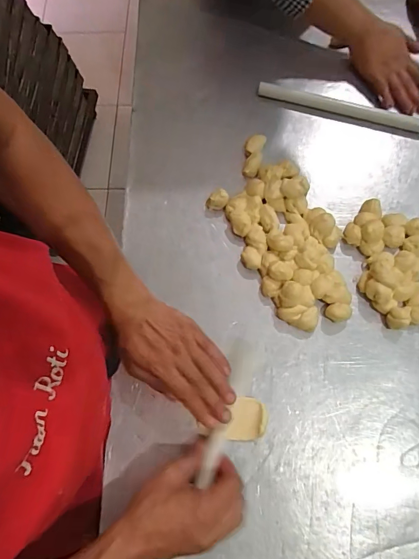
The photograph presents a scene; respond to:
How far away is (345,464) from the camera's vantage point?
47.8 centimetres

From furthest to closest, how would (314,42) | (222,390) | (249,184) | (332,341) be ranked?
(314,42)
(249,184)
(332,341)
(222,390)

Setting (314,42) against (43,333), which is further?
(314,42)

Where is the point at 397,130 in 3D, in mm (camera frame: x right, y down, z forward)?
(306, -239, 602)

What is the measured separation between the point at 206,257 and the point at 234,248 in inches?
1.73

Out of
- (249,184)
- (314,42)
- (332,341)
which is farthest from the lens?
(314,42)

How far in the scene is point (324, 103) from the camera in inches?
24.45

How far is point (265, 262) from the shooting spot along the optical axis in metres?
0.54

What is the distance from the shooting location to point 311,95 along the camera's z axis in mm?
621

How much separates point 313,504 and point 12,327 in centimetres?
41.0

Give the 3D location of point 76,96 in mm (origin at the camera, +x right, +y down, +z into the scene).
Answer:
(-492, -689, 1506)

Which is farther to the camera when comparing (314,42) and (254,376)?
(314,42)

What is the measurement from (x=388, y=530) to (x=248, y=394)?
0.752 ft

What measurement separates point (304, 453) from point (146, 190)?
43.3cm

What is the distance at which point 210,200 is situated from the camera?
577mm

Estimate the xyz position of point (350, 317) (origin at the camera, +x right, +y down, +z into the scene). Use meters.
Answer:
(0.199, 0.054, 0.527)

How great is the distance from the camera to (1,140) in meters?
0.37

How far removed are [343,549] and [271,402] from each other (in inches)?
7.37

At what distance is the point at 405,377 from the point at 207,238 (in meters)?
0.34

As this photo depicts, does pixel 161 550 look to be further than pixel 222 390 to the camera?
No

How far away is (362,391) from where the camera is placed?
50.0cm

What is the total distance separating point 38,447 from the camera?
0.30 meters

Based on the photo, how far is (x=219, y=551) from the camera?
1.526 feet
